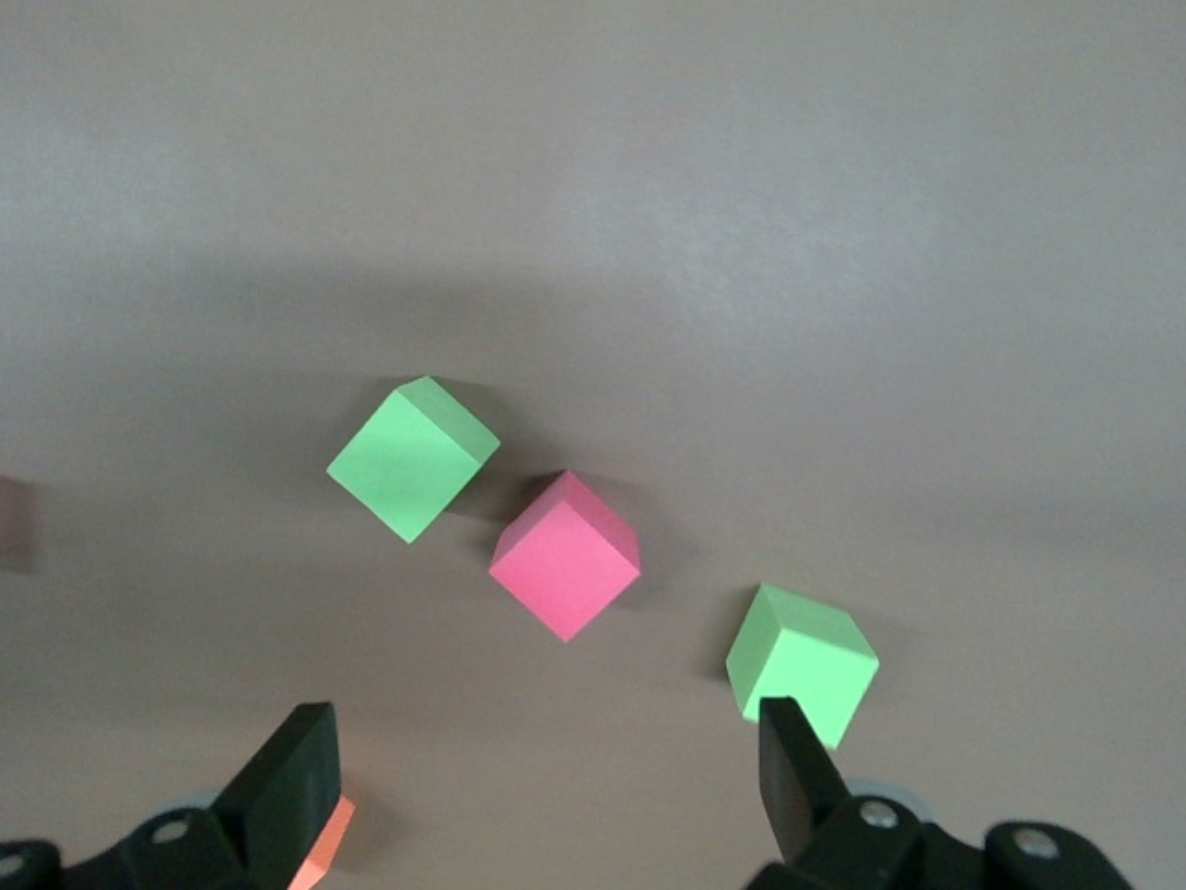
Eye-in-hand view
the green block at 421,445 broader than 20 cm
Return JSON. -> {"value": false}
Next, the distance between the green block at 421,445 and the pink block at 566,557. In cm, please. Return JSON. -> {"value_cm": 9.6}
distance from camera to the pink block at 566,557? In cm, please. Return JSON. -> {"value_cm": 38.3}
